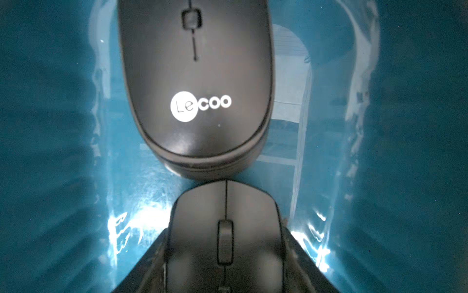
1. Would the fingertips stop short of the blue bin at pixel (361, 165) with the gripper advancing 2.4 centimetres?
a. No
b. Yes
a. No
2. Would a leftward move of the gripper carry it away from the black mouse at pixel (197, 51)?
a. Yes
b. No
b. No
3. For the blue bin at pixel (361, 165) to end up at the black mouse at pixel (197, 51), does it shift right or left?
a. left
b. right
a. left
4. Judging by depth from the camera, is the black mouse at pixel (197, 51) farther or closer than the blue bin at pixel (361, 165)?
a. farther
b. closer
b. closer
